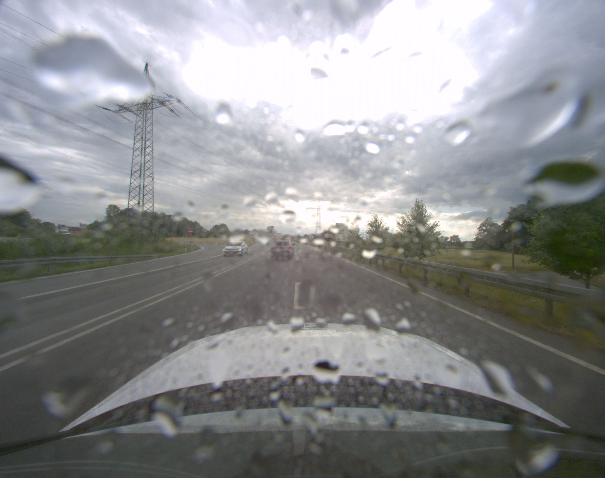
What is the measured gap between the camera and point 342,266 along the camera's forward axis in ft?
41.3

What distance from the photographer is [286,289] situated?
22.8 ft

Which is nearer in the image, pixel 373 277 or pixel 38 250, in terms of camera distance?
pixel 373 277

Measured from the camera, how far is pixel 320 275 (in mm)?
9577

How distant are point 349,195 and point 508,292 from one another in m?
24.2

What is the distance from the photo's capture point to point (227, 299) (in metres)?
5.96

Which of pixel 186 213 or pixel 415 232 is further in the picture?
pixel 186 213

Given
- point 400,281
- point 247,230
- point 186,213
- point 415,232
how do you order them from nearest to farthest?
1. point 400,281
2. point 415,232
3. point 186,213
4. point 247,230

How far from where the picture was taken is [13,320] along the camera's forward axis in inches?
178

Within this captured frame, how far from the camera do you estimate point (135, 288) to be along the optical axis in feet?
24.7

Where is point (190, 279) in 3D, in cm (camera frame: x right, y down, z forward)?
(-480, 168, 934)

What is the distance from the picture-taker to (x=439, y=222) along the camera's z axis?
1740cm

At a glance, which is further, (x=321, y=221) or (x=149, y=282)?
(x=321, y=221)

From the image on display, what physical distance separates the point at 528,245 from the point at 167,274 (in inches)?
604

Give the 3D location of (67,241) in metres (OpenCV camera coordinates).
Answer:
(-22.04, 0.31, 20.83)

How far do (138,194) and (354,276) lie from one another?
42798 millimetres

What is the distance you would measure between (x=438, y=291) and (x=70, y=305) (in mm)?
9521

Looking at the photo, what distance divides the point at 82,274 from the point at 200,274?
6.38 meters

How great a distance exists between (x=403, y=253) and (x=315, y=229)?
13475 millimetres

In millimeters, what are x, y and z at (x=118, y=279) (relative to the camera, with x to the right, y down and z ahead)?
(-7840, 1708, 9440)

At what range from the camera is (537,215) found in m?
7.82

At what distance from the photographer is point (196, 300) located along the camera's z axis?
5828 mm

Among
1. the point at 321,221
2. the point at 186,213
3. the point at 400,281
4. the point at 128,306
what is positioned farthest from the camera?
the point at 186,213
